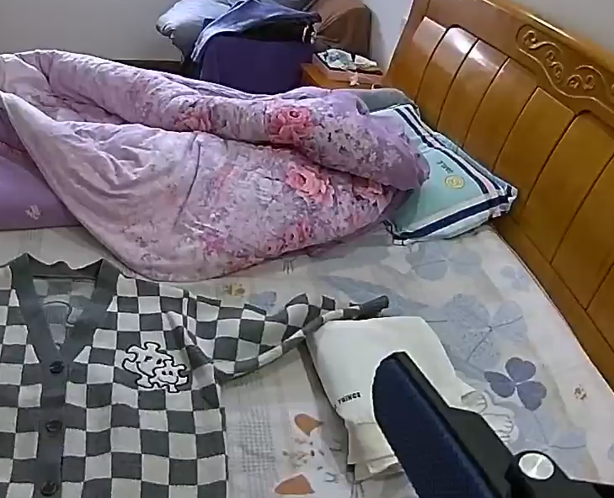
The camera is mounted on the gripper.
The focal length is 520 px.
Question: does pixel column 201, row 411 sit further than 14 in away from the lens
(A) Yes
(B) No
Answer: A

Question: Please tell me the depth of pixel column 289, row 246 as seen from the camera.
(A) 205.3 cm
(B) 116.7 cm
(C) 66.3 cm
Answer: B

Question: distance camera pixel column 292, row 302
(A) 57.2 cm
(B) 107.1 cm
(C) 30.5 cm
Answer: B

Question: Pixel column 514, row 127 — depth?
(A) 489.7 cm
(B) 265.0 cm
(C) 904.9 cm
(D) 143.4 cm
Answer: D

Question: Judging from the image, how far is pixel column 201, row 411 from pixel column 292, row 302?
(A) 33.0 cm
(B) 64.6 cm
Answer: A

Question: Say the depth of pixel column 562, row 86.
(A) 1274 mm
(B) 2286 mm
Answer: A

